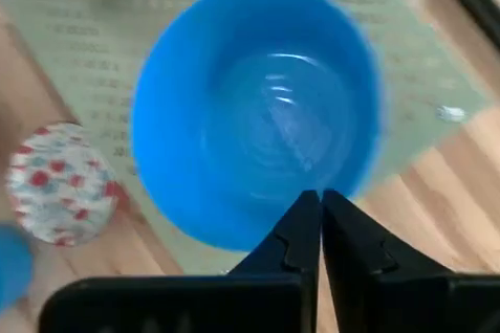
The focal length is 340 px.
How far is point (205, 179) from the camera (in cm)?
18.4
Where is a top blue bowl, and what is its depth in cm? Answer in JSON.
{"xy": [257, 108], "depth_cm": 19.8}
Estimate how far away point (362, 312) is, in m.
0.07
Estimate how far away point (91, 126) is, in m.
0.23
